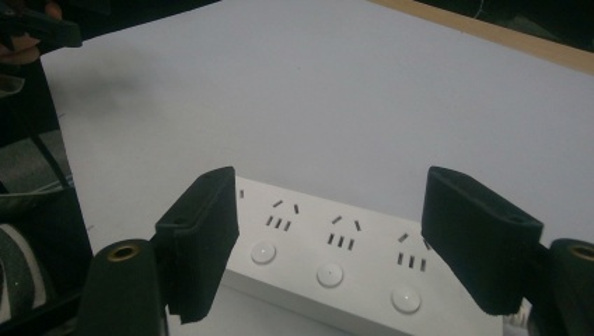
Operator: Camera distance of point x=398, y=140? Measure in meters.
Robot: 0.290 meters from the camera.
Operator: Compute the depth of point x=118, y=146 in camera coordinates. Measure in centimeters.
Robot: Estimated at 31.5 centimeters.
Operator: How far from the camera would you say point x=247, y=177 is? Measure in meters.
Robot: It's 0.273 meters away.
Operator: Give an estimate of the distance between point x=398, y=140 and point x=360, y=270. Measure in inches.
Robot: The distance is about 6.1 inches.
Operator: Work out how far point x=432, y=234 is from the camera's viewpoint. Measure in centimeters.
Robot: Close to 9.4 centimeters.
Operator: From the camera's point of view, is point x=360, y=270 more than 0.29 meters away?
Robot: no
